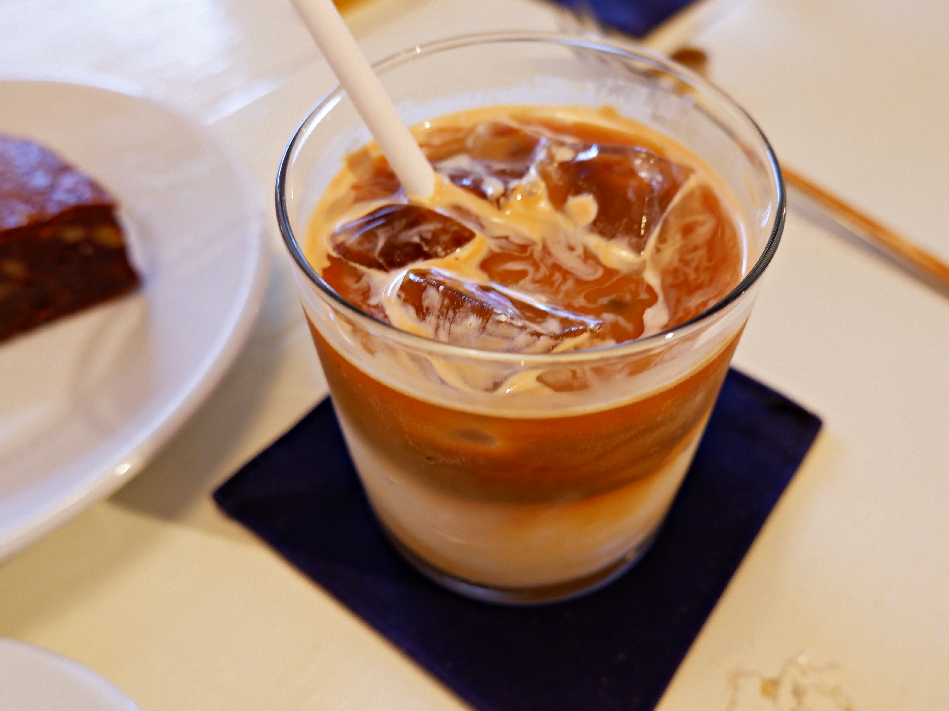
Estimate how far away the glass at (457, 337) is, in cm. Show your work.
Opposite edges: (526, 33), (526, 602)
Real span ≈ 11.4 cm
Span in pixels = 602 - 33 = 569 px
Focal length ≈ 890 px
Distance = focal length * real span / span in pixels = 890 * 11.4 / 569 = 17.8 cm
